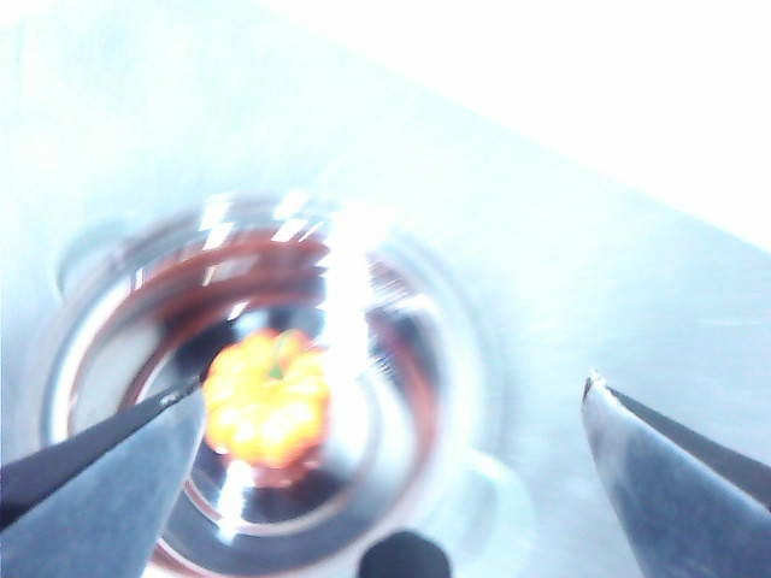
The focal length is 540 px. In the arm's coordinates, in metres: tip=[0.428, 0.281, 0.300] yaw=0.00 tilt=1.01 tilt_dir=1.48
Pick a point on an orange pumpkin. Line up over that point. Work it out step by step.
Orange pumpkin: at (268, 399)
Spot straight below the gripper: (341, 543)
Gap right in the picture ≈ -0.046 m
Gap up in the picture ≈ 0.071 m
Picture right, in the arm's axes = (cos(yaw), sin(yaw)) = (cos(0.00), sin(0.00)) = (1.000, 0.000)
Picture up, in the arm's axes = (-sin(yaw), cos(yaw)) = (0.000, 1.000)
Move = gap right · picture right + gap up · picture up = -0.046 · (1.000, 0.000) + 0.071 · (0.000, 1.000) = (-0.046, 0.071) m
Goal = tip + move = (0.428, 0.281) + (-0.046, 0.071) = (0.382, 0.352) m
Distance to move = √((-0.046)² + 0.071²) = 0.085 m
Already lined up (within 0.02 m)? 0.085 ≥ 0.02, so no
